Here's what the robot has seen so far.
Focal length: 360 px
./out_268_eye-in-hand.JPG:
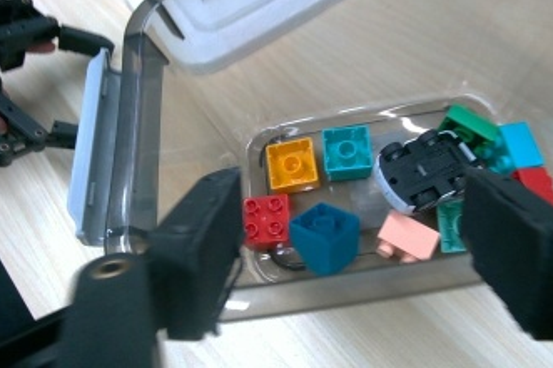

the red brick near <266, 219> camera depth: 0.239 meters.
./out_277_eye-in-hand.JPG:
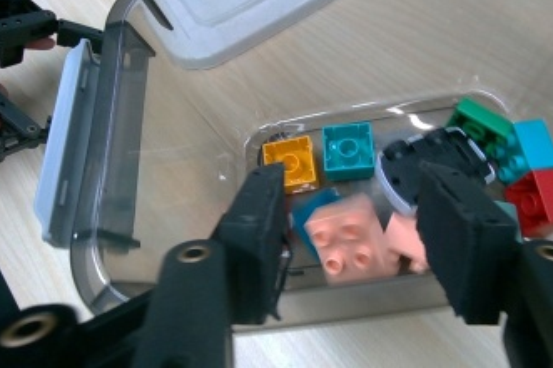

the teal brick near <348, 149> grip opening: 0.032 meters.
